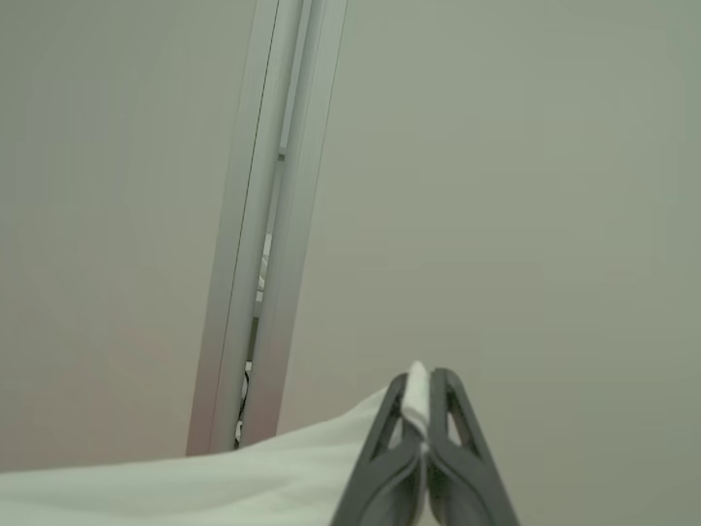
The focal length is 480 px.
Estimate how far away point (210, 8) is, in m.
0.40
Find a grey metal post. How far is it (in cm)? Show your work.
Location: (259, 200)
Endpoints: (222, 197), (312, 212)
Apparent span = √((312 − 222)² + (212 − 197)²) = 91 px
True span ≈ 7.6 cm
Distance = focal length × true span ÷ apparent span = 480 × 7.6 ÷ 91 = 40.1 cm
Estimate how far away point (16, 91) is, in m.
0.40
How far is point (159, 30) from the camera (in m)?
0.40
